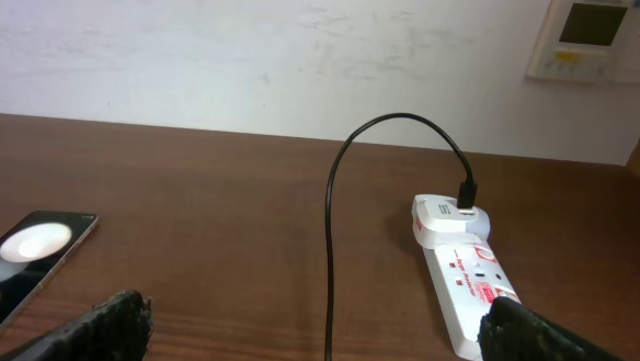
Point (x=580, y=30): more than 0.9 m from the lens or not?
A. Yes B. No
B
